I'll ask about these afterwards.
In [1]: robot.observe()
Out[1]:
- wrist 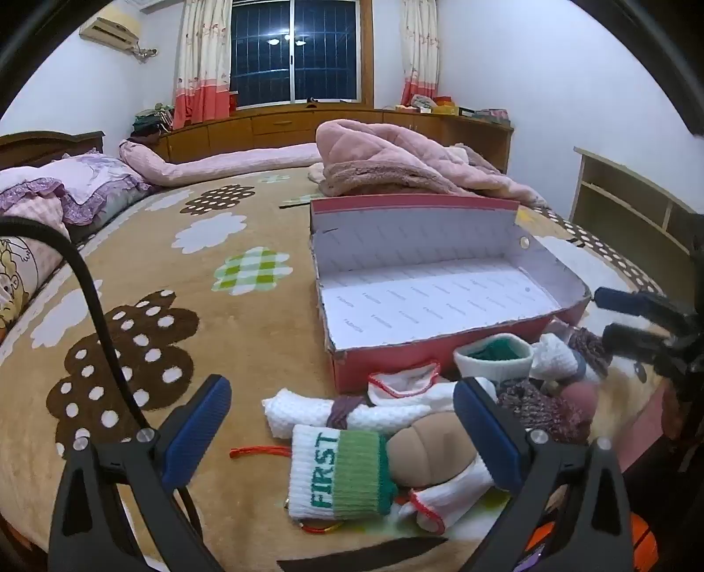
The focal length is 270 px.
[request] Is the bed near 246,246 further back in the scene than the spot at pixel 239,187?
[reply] no
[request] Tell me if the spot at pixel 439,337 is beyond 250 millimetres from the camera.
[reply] no
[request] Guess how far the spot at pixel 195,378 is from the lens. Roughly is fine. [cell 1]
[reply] 200 millimetres
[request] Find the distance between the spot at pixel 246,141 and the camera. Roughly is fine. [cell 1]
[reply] 1892 millimetres
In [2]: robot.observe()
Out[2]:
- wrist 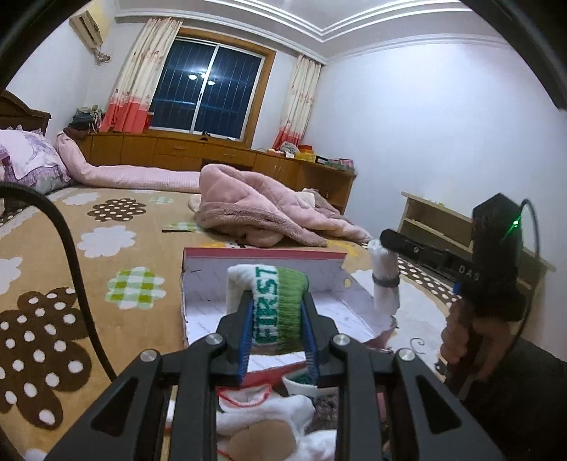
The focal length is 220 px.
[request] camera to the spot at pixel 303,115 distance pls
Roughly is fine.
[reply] 2697 millimetres
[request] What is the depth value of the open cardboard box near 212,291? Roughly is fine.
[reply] 317 millimetres
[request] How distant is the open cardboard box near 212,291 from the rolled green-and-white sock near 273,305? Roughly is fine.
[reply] 233 millimetres
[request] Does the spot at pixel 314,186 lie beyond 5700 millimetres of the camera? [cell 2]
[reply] no
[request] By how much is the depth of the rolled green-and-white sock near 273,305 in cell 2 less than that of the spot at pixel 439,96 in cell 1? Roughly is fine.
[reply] 2033 millimetres
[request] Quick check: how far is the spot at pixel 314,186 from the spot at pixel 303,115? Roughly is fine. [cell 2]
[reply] 1179 millimetres
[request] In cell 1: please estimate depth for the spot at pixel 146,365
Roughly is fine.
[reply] 208 millimetres
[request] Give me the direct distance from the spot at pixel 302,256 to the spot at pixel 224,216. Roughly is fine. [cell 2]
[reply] 279 millimetres
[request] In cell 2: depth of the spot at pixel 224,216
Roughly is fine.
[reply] 549 millimetres
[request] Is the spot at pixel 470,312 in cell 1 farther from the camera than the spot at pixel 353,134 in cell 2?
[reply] no
